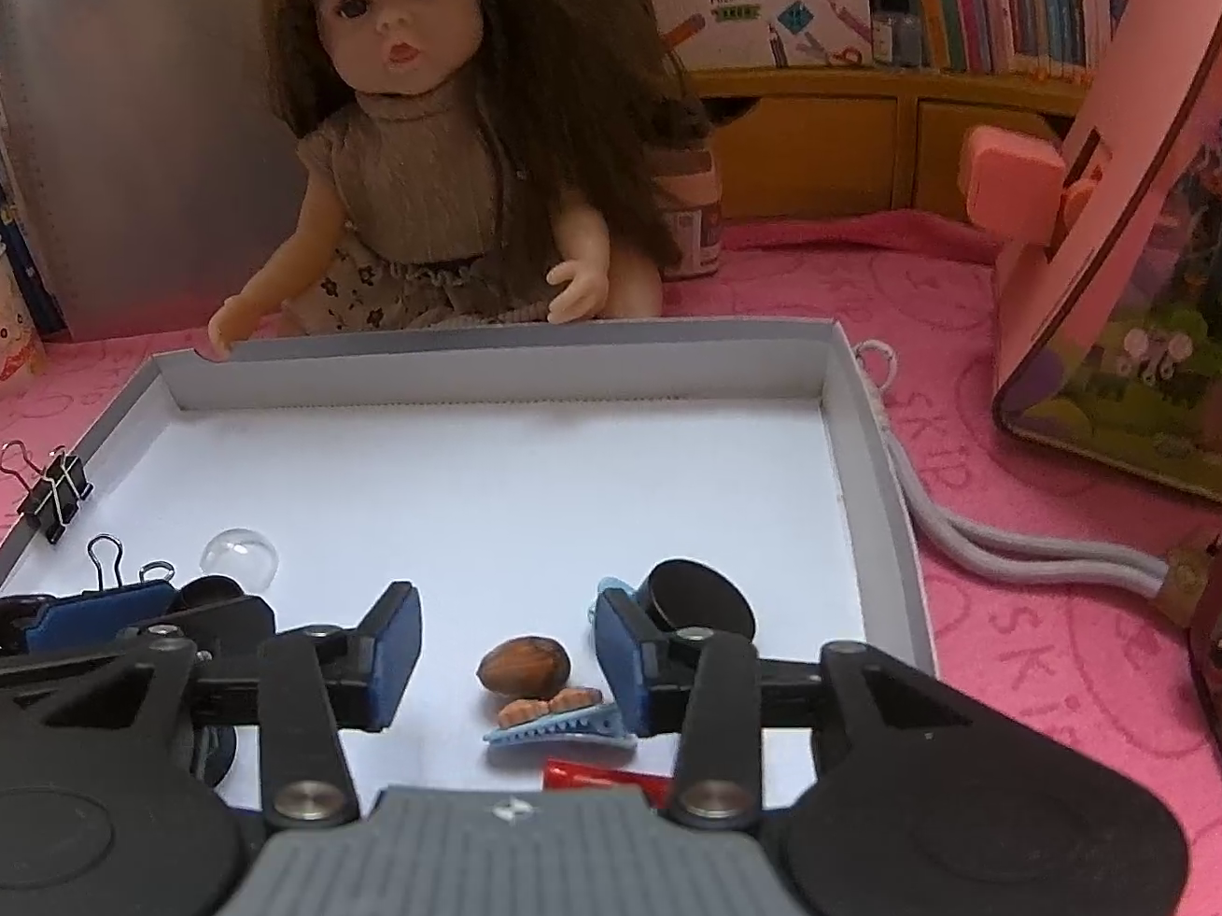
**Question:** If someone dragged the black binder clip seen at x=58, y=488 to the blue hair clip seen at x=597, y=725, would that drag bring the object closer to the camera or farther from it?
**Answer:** closer

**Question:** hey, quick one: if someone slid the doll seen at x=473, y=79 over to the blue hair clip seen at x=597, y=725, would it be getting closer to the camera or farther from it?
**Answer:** closer

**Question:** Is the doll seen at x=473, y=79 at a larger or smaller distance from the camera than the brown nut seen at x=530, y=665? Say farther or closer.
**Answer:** farther

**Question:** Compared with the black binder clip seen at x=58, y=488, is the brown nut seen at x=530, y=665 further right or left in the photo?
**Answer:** right

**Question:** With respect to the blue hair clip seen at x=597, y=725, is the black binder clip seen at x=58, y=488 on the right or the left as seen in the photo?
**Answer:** left

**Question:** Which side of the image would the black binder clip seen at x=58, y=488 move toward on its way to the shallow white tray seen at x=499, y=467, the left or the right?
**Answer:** right

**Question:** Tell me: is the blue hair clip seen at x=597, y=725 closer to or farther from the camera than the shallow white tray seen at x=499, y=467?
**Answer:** closer

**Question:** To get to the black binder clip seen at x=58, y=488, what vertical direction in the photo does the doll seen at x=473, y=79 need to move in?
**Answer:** down

